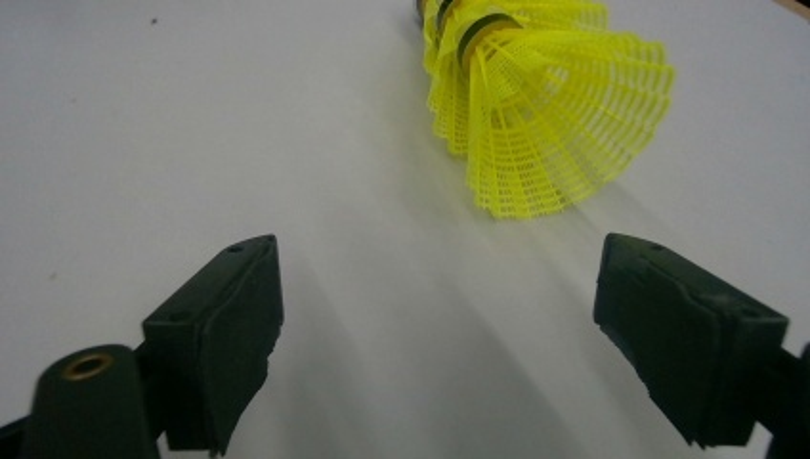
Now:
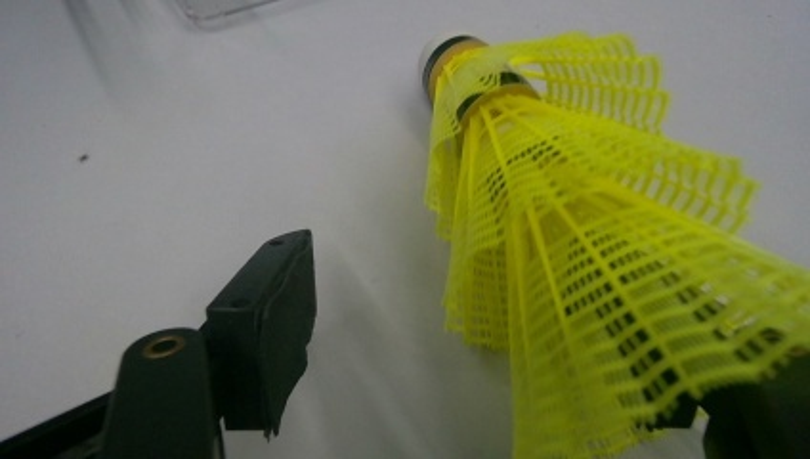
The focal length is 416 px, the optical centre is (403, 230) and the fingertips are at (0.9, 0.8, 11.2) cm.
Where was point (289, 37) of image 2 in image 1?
out of view
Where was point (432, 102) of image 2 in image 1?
[422, 15]
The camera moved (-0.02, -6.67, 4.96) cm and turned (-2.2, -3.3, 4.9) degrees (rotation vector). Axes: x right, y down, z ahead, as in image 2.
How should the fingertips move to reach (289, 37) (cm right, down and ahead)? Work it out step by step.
Same point in image 1: out of view, so can't triangulate
Estimated depth ≈ 17.3 cm
Right of the camera = (x − centre x) × depth / focal length = (289 − 403) × 17.3 / 416 = -4.7 cm
Down from the camera = (y − centre y) × depth / focal length = (37 − 230) × 17.3 / 416 = -8.0 cm
Offset = (right, down, depth) − fingertips = (-4.7, -8.0, 17.3) − (0.9, 0.8, 11.2) = (-5.6, -8.8, 6.1) cm
Would closing now pinch that exact spot? no
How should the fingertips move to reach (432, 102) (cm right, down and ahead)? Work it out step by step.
Same point in image 1: (422, 15)
Lens distortion: small
With the camera's turn undone = (422, 15) rotated by (2.2, 3.3, -4.9) degrees = (427, -8)
Parallax in y = -8 − 102 = -110 px
Pixels from centre = -8 − 230 = -238 px
Depth = (focal length × move down − pixels from centre × move ahead) / parallax = (416 × (-6.67) − (-238) × 4.96) / (-110) = (-2774.72 − (-1180.48)) / (-110) = -1594.24 / (-110) = 14.5 cm
Right of the camera = (x − centre x) × depth / focal length = (432 − 403) × 14.5 / 416 = 1.0 cm
Down from the camera = (y − centre y) × depth / focal length = (102 − 230) × 14.5 / 416 = -4.5 cm
Offset = (right, down, depth) − fingertips = (1.0, -4.5, 14.5) − (0.9, 0.8, 11.2) = (0.1, -5.3, 3.3) cm
Would closing now pinch that exact spot? no
